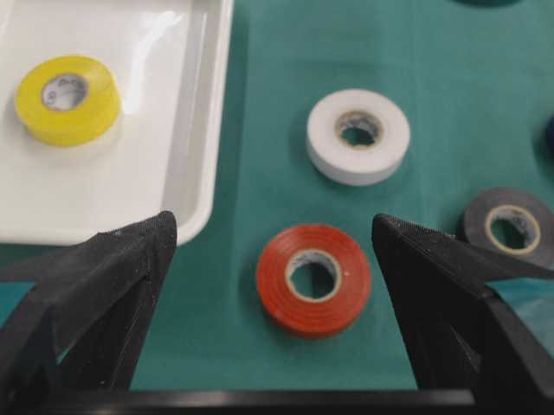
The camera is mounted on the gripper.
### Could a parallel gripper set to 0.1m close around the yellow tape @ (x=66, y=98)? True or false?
True.

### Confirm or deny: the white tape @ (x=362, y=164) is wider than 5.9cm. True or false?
True.

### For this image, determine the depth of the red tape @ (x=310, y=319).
34.1cm.

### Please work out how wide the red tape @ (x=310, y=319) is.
7.2cm.

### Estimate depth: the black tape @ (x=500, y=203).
38.4cm.

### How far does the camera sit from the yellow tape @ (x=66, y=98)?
43.1cm.

